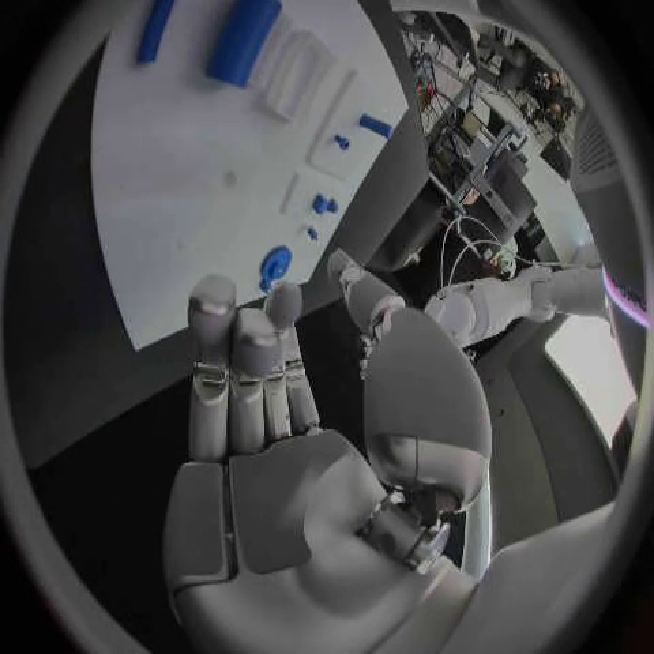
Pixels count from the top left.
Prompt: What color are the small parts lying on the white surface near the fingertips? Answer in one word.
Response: Blue

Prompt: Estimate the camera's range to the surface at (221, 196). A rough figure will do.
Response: 154 mm

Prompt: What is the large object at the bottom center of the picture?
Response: It is a grey robotic hand with jointed fingers.

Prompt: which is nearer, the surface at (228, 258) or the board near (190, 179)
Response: the board near (190, 179)

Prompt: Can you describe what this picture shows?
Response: A grey robotic hand reaches toward a white surface holding several blue parts, with a cluttered workspace in the background.

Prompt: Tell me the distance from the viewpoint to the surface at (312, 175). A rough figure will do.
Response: 220 mm

